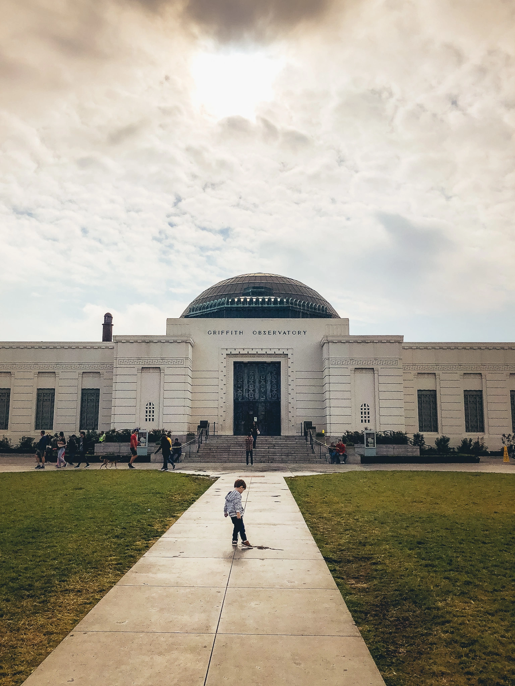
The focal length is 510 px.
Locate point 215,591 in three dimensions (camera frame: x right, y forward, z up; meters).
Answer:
(-0.57, 6.84, -3.35)

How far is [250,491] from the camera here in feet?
51.6

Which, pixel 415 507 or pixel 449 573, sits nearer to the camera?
pixel 449 573

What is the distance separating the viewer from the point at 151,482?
1759 centimetres

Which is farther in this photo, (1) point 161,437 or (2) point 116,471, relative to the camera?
(1) point 161,437

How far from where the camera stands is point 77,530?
33.3 feet

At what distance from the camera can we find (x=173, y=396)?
32.2 meters

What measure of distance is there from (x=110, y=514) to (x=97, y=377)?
80.6 ft

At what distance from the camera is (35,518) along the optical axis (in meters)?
11.4

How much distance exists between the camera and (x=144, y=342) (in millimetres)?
32812

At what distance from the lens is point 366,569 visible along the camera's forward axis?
25.8ft

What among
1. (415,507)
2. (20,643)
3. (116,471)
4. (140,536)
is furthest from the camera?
(116,471)

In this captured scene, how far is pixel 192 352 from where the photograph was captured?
3469cm

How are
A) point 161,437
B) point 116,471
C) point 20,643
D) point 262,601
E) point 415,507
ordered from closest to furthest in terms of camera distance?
1. point 20,643
2. point 262,601
3. point 415,507
4. point 116,471
5. point 161,437

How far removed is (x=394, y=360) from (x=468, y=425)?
22.8 feet

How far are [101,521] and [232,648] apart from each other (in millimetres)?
6816

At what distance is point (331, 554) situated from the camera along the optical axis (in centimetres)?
868

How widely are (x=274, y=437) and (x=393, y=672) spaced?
2720 cm

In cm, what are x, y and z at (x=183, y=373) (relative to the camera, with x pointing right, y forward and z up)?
(-470, 3241, -196)

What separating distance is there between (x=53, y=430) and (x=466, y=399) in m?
28.0

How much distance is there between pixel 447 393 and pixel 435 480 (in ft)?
54.7

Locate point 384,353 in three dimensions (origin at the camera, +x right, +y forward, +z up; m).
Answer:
(8.18, 32.66, -0.70)

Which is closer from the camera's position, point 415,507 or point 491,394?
point 415,507
